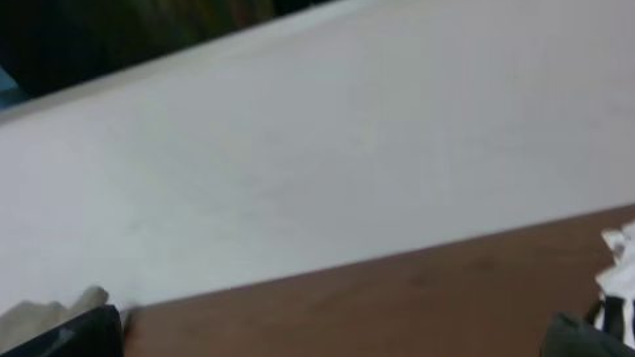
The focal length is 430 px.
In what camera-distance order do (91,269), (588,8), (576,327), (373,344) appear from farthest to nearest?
(91,269) → (588,8) → (373,344) → (576,327)

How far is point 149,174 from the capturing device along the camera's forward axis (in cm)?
66.9

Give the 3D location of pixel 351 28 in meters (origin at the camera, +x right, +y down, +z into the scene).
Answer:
(0.045, -0.200, 0.572)

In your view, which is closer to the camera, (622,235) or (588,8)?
(622,235)

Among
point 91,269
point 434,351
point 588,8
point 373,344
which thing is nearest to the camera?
point 434,351

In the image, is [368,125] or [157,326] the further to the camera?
[157,326]

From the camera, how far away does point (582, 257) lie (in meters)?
0.500

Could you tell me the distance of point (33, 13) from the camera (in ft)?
2.353

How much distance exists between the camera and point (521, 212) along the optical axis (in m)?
0.608

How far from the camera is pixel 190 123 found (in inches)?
25.09

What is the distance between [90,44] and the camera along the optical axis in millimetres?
716

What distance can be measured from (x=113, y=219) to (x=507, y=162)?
2.010ft

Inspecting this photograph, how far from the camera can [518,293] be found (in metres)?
0.477

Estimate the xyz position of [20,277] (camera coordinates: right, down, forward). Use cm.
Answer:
(-52.0, 17.4, 75.7)

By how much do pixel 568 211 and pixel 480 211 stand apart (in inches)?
4.88

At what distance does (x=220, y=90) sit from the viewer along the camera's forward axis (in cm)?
61.8

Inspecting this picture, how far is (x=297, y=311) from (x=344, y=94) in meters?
0.306

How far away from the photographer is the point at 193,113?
0.633 meters

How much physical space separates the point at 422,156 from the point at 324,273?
234 millimetres

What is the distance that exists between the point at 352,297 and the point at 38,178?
53.3 cm

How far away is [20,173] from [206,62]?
36.7 centimetres

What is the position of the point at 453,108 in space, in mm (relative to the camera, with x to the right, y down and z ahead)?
(187, -96, 582)

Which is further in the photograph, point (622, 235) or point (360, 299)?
point (360, 299)
